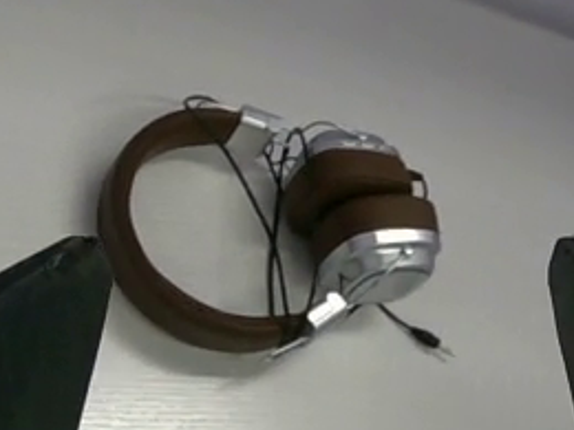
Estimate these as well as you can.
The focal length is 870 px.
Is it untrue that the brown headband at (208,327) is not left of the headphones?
yes
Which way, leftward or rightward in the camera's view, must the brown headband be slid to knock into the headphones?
rightward
